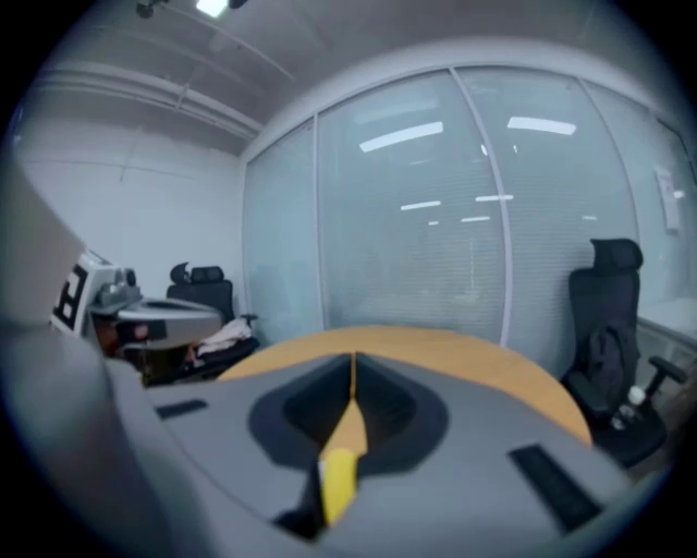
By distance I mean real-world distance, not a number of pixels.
Input: For the log: distance between pixel (339, 301) and pixel (490, 293)? Answer in a sentence.
Output: The straight-line distance between pixel (339, 301) and pixel (490, 293) is 33.8 inches.
Input: how far away is pixel (280, 360) from the camera in this shot
Answer in a sentence.
Output: The camera is separated from pixel (280, 360) by 21.8 inches.
Input: Along the viewing direction, how far away is pixel (424, 319)? Answer in a sentence.
Output: Along the camera's viewing axis, pixel (424, 319) is 31.9 inches out.
Input: For this image, determine the depth of pixel (321, 237). Answer in a sentence.
Output: Pixel (321, 237) has a depth from the camera of 43.4 inches.
